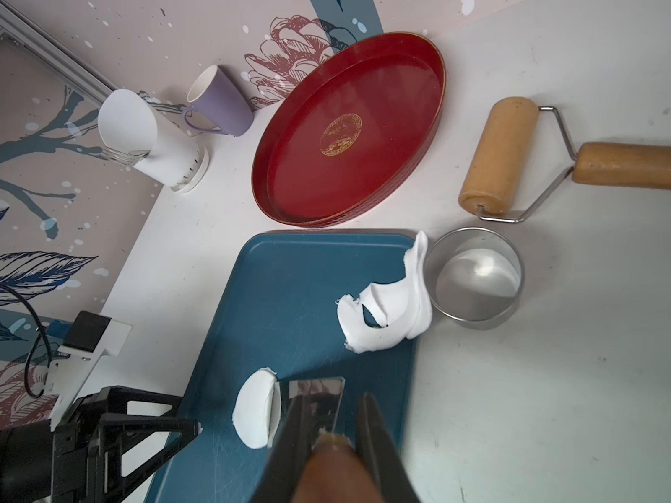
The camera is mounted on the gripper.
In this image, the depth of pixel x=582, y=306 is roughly 0.197 m.
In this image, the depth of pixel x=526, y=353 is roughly 0.203 m.
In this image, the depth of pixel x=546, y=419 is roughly 0.185 m.
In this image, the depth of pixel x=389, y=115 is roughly 0.370 m.
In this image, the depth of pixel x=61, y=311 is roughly 0.603 m.
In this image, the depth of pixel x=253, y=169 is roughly 0.451 m.
